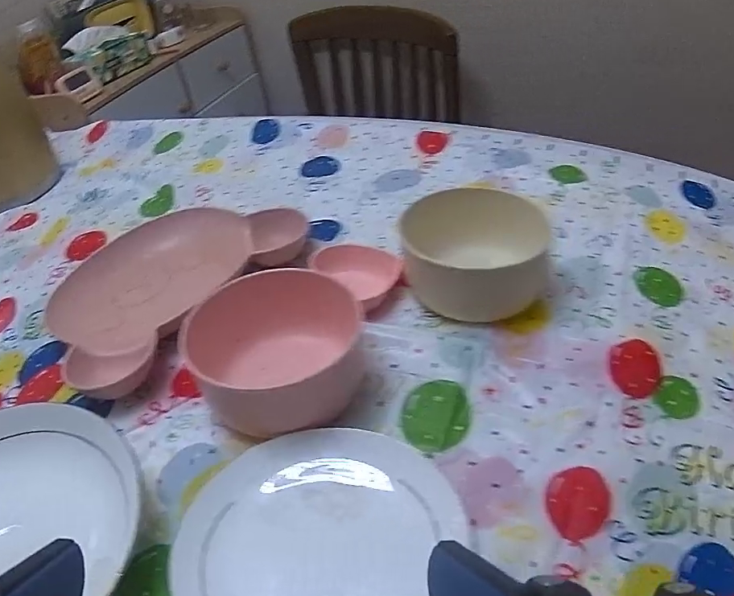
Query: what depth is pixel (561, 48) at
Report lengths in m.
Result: 1.191 m
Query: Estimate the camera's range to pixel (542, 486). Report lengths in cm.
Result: 31.5 cm
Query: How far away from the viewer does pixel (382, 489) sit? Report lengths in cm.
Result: 32.0 cm
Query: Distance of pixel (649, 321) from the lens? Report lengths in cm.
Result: 41.4 cm
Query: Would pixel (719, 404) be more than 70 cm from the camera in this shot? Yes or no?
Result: no
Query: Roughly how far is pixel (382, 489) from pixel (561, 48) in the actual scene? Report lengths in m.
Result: 1.173 m
